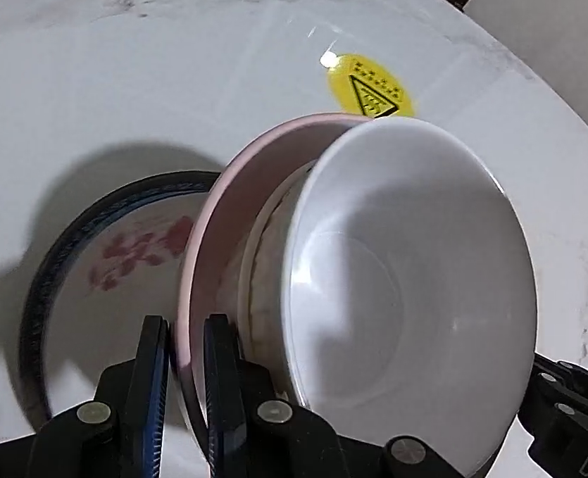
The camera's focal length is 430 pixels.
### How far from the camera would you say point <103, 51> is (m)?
0.272 metres

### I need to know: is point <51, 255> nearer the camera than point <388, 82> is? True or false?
true

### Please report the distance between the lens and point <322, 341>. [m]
0.161 metres

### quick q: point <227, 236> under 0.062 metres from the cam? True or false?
false

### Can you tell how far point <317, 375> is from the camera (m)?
0.156 metres

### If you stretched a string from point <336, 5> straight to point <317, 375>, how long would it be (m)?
0.406 metres

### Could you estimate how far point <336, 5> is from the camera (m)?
0.425 metres

